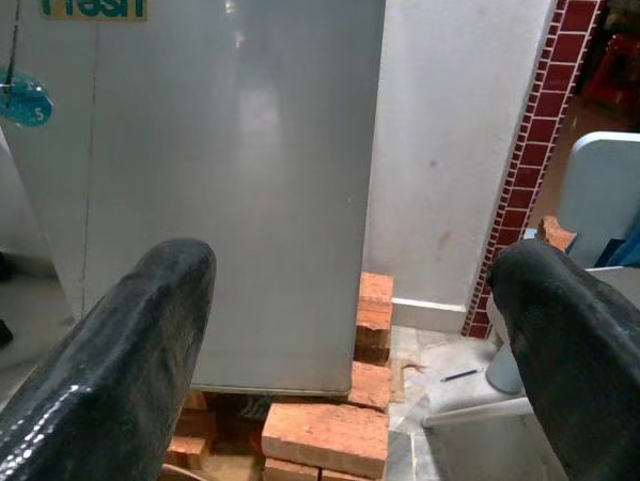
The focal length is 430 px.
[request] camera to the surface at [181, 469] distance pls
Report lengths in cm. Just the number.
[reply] 76.4
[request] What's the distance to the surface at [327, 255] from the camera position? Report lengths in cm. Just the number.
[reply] 57.9
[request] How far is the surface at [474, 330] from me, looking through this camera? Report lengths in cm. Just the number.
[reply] 110.2
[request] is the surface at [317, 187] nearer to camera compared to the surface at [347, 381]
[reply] Yes
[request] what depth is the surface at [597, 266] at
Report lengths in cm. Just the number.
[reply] 78.3
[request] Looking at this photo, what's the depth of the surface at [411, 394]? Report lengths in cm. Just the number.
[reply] 98.3
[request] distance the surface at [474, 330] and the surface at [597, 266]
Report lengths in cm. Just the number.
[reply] 38.4
